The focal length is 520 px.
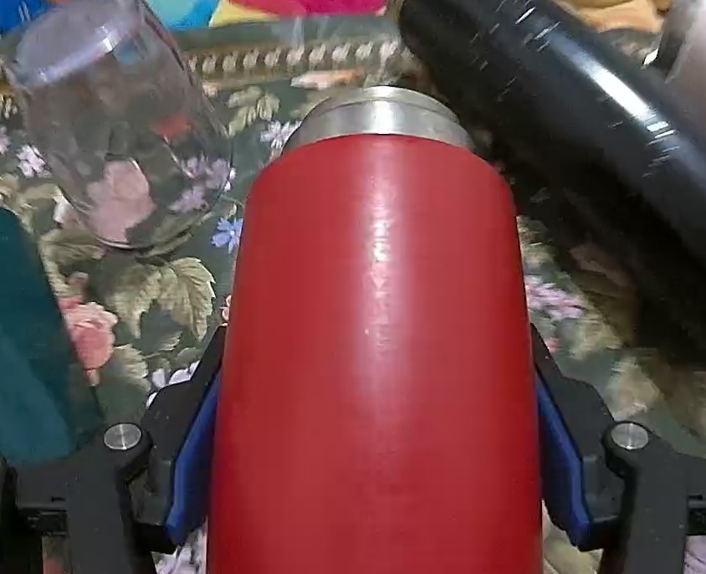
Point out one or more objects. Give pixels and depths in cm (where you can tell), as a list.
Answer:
- clear glass (118,135)
- red flask (377,403): 7.6 cm
- black flask (603,169): 14.4 cm

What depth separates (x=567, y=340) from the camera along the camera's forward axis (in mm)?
162

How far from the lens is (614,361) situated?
158 millimetres

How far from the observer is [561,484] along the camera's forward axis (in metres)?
0.08

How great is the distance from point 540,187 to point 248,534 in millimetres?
167

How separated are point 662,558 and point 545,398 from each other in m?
0.04

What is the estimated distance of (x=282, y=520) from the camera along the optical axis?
0.232ft

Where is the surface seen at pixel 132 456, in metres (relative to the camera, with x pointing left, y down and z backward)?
(0.035, 0.028, -0.074)

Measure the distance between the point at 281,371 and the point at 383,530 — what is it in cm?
3.0

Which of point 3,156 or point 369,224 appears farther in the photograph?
point 3,156

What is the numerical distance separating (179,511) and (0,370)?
3.02 inches

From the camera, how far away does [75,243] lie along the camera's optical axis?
19.1 cm

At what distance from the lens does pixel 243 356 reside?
0.09 metres

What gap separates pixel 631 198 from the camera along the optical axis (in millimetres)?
139

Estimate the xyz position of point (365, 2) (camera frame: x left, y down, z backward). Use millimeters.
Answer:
(-10, -252, -411)

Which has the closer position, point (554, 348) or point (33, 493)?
point (33, 493)

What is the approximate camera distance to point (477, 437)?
7.7 cm

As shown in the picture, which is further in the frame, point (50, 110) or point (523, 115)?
point (523, 115)
